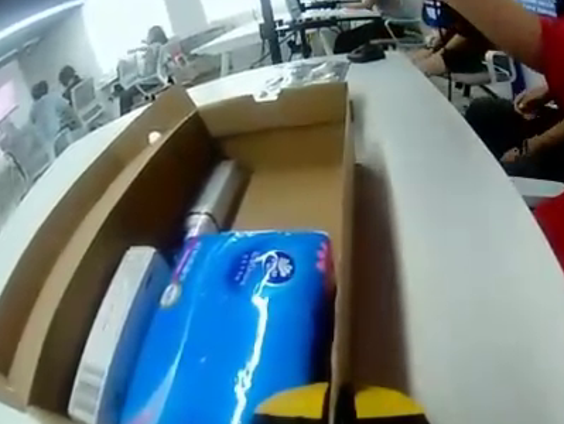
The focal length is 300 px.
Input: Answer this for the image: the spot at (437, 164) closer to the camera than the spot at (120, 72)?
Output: Yep.
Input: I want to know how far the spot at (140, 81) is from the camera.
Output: 335.1 cm.
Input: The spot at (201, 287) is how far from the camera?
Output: 15.5 cm.
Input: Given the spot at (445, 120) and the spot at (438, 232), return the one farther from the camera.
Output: The spot at (445, 120).
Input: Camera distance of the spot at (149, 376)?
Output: 12.5 cm.
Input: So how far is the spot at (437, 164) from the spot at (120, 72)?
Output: 449.3 cm.
